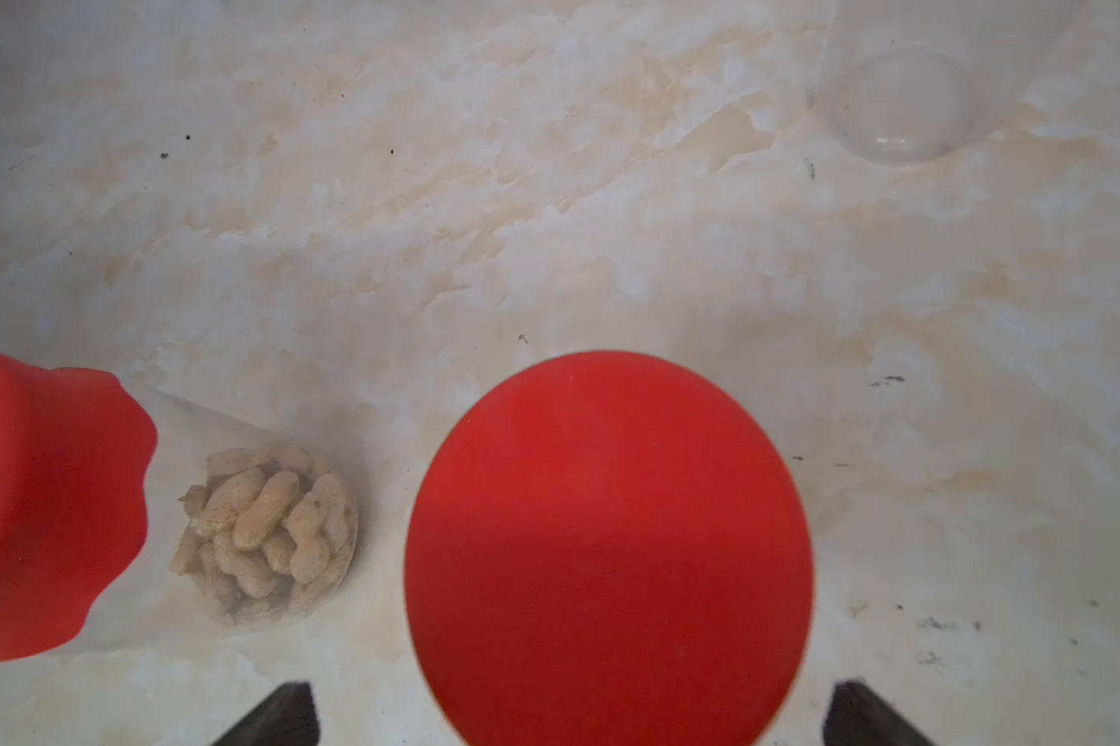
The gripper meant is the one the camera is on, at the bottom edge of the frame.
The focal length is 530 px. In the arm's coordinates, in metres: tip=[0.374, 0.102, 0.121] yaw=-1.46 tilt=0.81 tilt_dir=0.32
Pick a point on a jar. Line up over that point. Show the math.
Jar: at (58, 511)
Spot straight below the gripper: (572, 723)
Gap right in the picture ≈ -0.113 m
Gap up in the picture ≈ 0.036 m
Picture right, in the arm's axes = (cos(yaw), sin(yaw)) = (cos(-1.46), sin(-1.46)) = (0.111, -0.994)
Picture up, in the arm's axes = (-sin(yaw), cos(yaw)) = (0.994, 0.111)
Move = gap right · picture right + gap up · picture up = -0.113 · (0.111, -0.994) + 0.036 · (0.994, 0.111) = (0.023, 0.116) m
Goal = tip + move = (0.374, 0.102) + (0.023, 0.116) = (0.397, 0.218) m
Length of the move = √(0.023² + 0.116²) = 0.118 m
Lined up before moving (within 0.02 m)? 0.118 ≥ 0.02, so no
